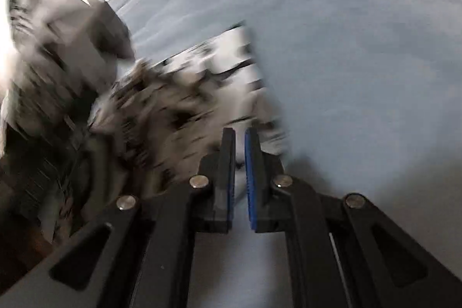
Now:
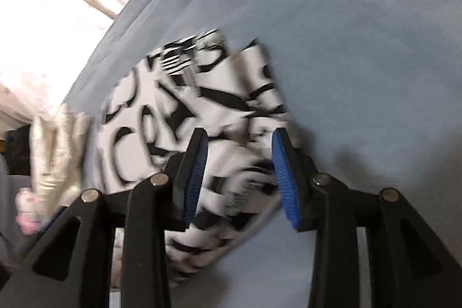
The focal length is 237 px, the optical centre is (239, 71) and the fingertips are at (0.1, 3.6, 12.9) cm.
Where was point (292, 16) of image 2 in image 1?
[281, 3]
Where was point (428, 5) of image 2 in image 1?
[418, 0]
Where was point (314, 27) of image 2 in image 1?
[302, 12]
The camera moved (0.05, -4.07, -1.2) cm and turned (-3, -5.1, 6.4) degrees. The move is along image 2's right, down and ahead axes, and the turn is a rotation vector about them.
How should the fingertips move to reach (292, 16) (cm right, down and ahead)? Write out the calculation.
Same point in image 1: (281, 3)
Lens distortion: small
Corrected for the turn = (281, 3) rotated by (3, 5.1, -6.4) degrees = (295, -18)
Parallax in y = -18 − 16 = -34 px
Pixels from centre = -18 − 71 = -89 px
Depth = (focal length × move down − pixels from centre × move ahead) ÷ parallax = (237 × (-4.07) − (-89) × (-1.2)) ÷ (-34) = (-964.59 − 106.8) ÷ (-34) = -1071.39 ÷ (-34) = 31.5 cm
Right of the camera ≈ 7.2 cm
Down from the camera ≈ -7.6 cm
Offset = (right, down, depth) − fingertips = (7.2, -7.6, 31.5) − (0.1, 3.6, 12.9) = (7.1, -11.2, 18.6) cm
Between the fingers? no
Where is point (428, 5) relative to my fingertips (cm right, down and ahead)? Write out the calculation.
Same point in image 1: (418, 0)
Lens distortion: too large to triangulate
Depth ≈ 19.0 cm
Right of the camera ≈ 20.7 cm
Down from the camera ≈ -7.3 cm
Offset = (right, down, depth) − fingertips = (20.7, -7.3, 19.0) − (0.1, 3.6, 12.9) = (20.6, -10.9, 6.1) cm
Between the fingers? no
